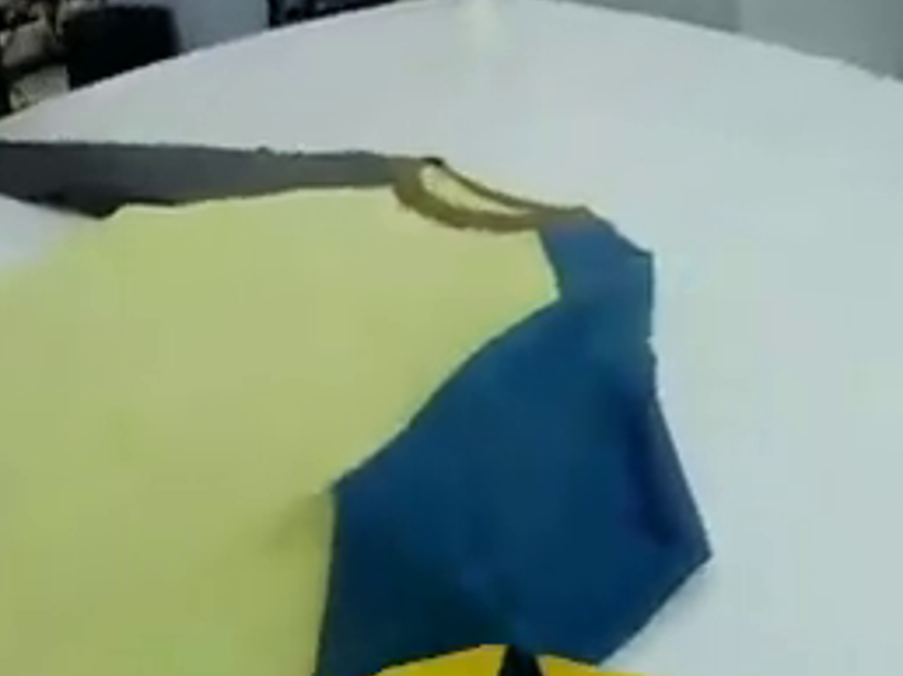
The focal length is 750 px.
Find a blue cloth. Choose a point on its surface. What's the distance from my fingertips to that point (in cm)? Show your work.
Where the fingertips would meet: pixel (570, 620), depth: about 12.8 cm
Blue cloth: pixel (523, 516), depth: about 25.4 cm
Ahead = object depth - fingertip depth = 25.4 - 12.8 = 12.6 cm
Right of the fingertips: about -0.6 cm
Down from the fingertips: about 1.5 cm
Distance = sqrt(ahead^2 + right^2 + down^2) = sqrt(12.6^2 + (-0.6)^2 + 1.5^2) = 12.7 cm
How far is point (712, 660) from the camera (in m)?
0.215
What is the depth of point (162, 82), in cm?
74.3
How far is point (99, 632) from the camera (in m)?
0.208
